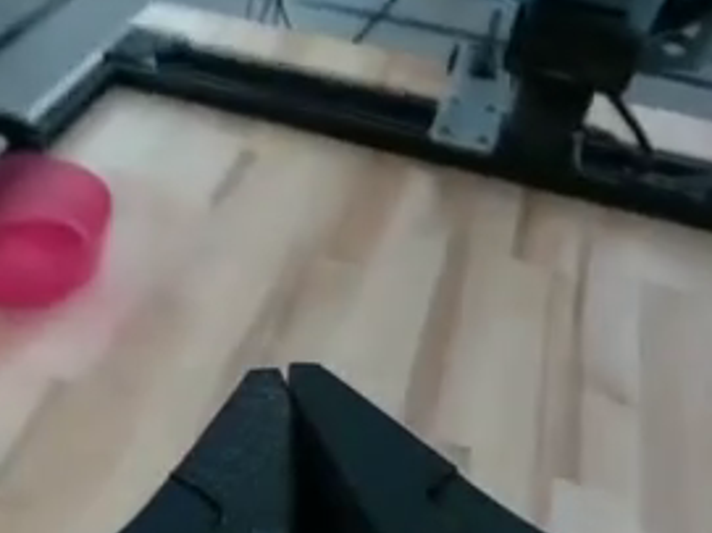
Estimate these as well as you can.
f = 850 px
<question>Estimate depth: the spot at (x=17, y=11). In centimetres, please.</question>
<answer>276.7</answer>
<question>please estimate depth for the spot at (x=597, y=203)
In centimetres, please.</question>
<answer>70.8</answer>
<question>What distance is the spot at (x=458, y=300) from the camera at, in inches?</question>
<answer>23.3</answer>
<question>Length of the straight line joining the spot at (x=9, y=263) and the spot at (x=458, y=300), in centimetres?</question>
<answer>29.5</answer>
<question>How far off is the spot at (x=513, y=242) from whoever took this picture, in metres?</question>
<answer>0.651</answer>
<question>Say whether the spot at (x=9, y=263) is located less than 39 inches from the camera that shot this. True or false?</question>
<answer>true</answer>
